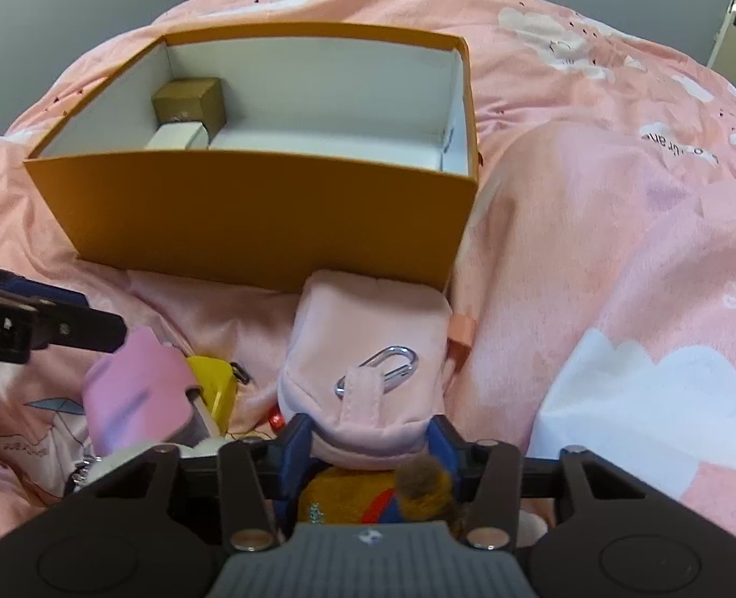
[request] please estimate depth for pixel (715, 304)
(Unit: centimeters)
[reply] 14.6 cm.
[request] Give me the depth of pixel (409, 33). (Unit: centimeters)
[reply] 29.1 cm.
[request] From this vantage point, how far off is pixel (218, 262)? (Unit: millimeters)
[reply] 251 mm.
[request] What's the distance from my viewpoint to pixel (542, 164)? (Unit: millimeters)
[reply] 244 mm.
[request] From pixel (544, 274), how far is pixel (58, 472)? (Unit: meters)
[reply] 0.323 m.
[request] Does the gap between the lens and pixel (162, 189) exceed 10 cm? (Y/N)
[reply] Y.
